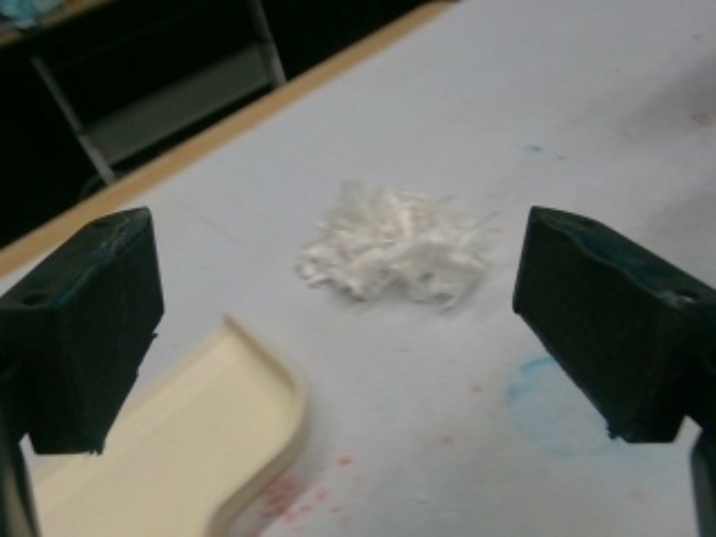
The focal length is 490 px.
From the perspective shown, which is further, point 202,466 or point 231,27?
point 231,27

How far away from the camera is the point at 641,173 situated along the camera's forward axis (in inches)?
12.66

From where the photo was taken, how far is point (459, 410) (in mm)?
223

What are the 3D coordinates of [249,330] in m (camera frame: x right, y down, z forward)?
(-0.063, 0.035, 0.275)

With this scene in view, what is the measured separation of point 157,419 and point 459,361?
0.521 feet

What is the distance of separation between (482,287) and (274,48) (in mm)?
1739

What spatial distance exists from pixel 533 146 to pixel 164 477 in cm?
32.6

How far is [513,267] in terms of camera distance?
28.2cm

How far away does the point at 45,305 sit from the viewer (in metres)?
0.06

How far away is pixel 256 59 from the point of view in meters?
1.80

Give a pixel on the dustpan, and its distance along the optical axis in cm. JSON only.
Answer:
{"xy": [209, 430], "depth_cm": 23.7}

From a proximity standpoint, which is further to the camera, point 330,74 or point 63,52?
point 63,52

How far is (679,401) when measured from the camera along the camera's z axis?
0.08m

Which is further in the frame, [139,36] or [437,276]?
[139,36]

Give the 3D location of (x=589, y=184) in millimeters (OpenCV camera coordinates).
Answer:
(146, -54, 323)

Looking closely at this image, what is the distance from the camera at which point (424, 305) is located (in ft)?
0.89

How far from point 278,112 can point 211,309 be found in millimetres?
290

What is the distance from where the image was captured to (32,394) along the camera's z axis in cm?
6.7
